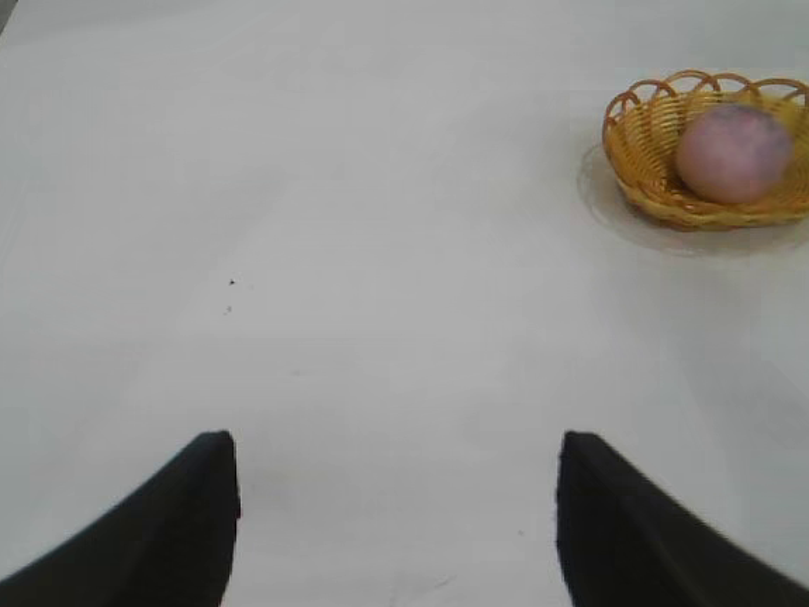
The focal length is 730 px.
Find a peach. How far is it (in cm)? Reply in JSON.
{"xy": [735, 154], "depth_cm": 38.4}
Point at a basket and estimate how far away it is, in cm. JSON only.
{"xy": [643, 157], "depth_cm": 42.6}
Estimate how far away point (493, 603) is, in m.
0.280
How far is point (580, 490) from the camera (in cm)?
11.1
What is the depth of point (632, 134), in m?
0.432
